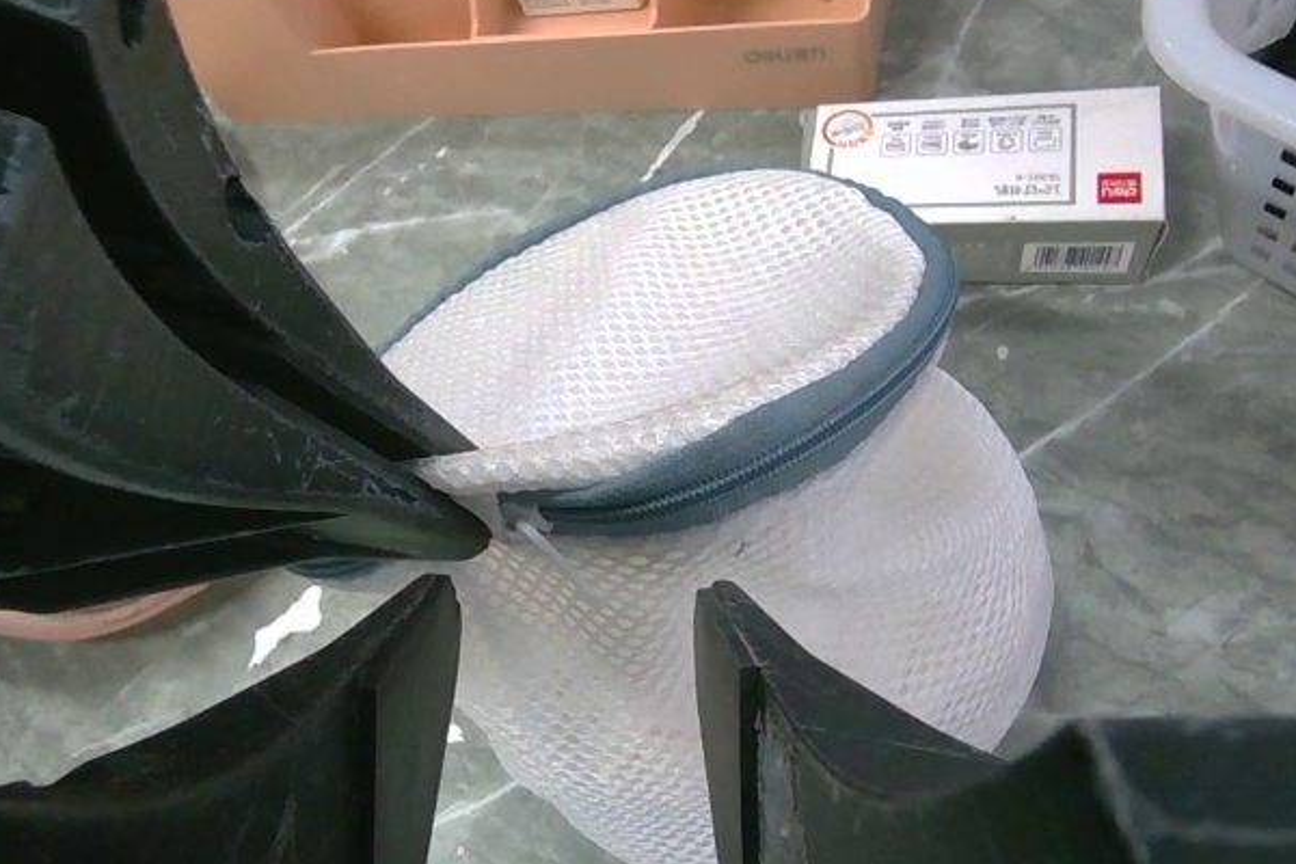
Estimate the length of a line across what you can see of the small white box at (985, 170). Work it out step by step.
Actual span ≈ 6.2 cm
Opposite edges: (982, 98), (992, 281)
Span in pixels = √((992 − 982)² + (281 − 98)²) = 183 px
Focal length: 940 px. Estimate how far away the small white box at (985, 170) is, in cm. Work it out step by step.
Distance from the camera = focal length × actual span ÷ span in pixels = 940 × 6.2 ÷ 183 = 31.8 cm
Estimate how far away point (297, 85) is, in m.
0.442
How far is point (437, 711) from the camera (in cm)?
13.8
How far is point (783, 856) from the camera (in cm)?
8.1
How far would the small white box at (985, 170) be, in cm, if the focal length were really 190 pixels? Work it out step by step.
Distance from the camera = focal length × actual span ÷ span in pixels = 190 × 6.2 ÷ 183 = 6.4 cm
